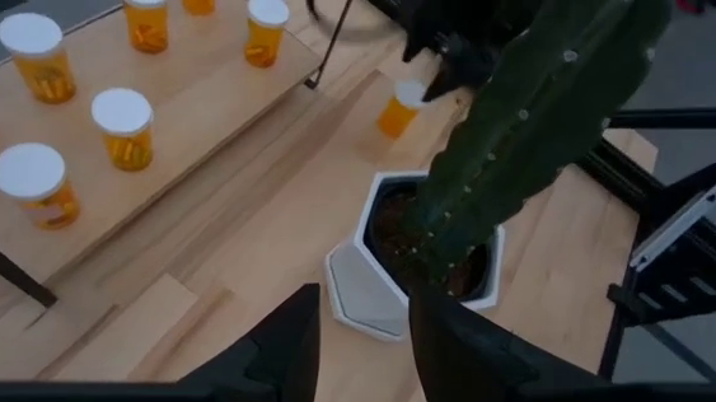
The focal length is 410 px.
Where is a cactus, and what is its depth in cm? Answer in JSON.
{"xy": [571, 71], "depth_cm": 18.4}
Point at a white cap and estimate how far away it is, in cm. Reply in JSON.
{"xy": [28, 171], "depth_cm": 29.4}
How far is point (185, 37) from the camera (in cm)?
47.2
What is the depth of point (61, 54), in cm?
35.3
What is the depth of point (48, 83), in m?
0.37
